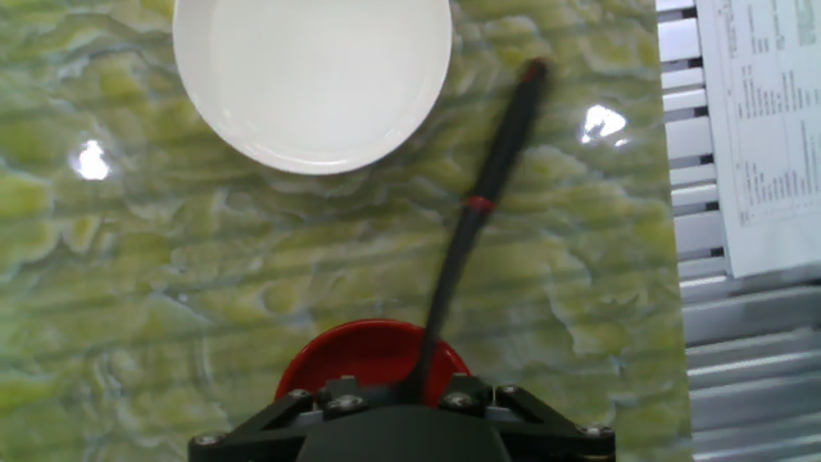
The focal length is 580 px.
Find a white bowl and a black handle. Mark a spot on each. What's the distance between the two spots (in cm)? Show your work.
White bowl: pixel (312, 75), depth ≈ 44.5 cm
Black handle: pixel (520, 114), depth ≈ 46.9 cm
Gap in the image plane ≈ 16.6 cm
Depth gap = 46.9 - 44.5 = 2.4 cm
Straight-line distance = √(gap in the image plane² + depth gap²) = √(16.6² + 2.4²) = 16.8 cm
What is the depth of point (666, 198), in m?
0.49
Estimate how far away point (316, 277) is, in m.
0.49
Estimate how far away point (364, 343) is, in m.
0.48
